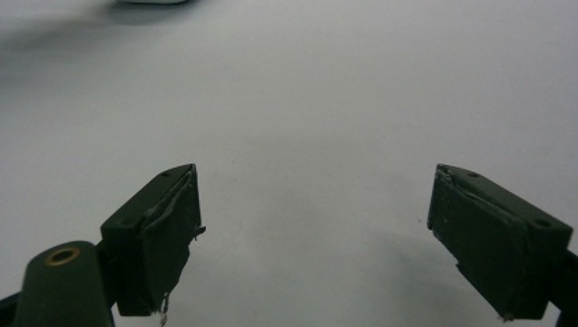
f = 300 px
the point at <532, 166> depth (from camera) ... 138mm.
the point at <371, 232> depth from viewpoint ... 125mm.
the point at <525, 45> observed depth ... 197mm.
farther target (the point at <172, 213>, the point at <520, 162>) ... The point at <520, 162>.
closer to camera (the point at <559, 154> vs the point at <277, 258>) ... The point at <277, 258>.
